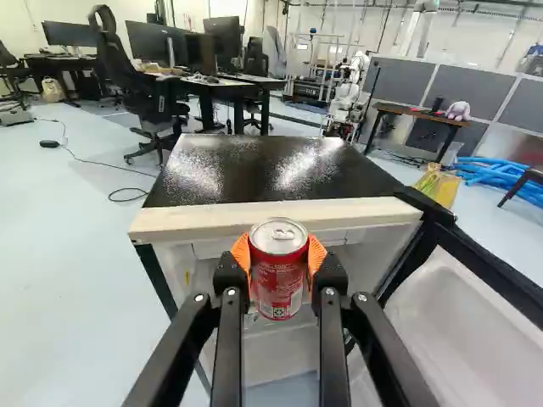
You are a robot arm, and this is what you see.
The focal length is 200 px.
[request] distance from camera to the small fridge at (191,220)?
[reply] Roughly 26.7 cm from the viewpoint.
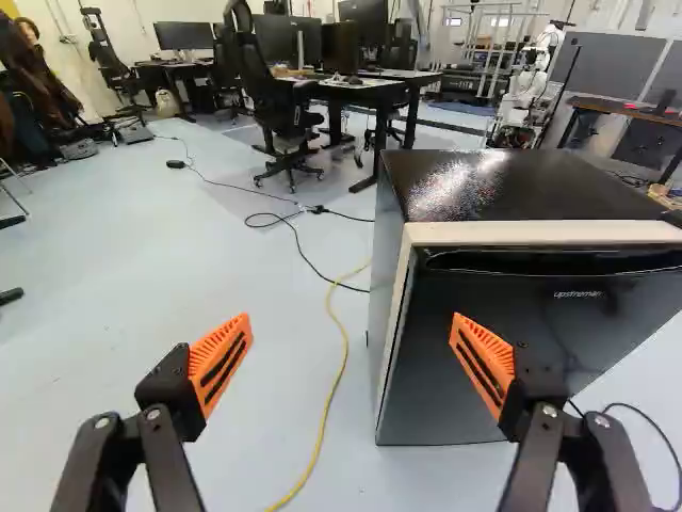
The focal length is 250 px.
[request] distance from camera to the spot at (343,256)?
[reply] Roughly 157.1 cm from the viewpoint.
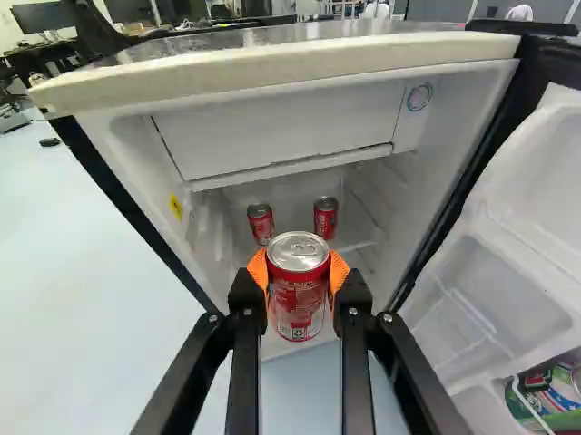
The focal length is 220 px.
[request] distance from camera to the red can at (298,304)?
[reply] Roughly 14.3 cm from the viewpoint.
